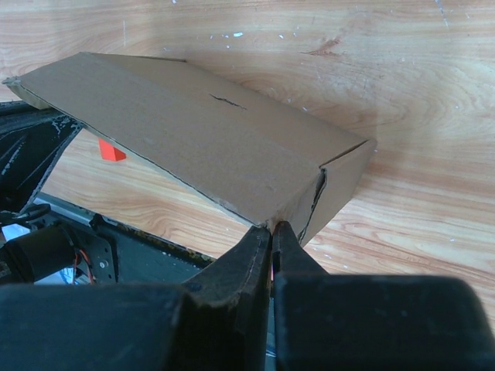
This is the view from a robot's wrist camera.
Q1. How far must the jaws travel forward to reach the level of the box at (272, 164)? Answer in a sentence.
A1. Projected onto the approach axis, the distance from the fingertips to the box comes to 2.3 centimetres.

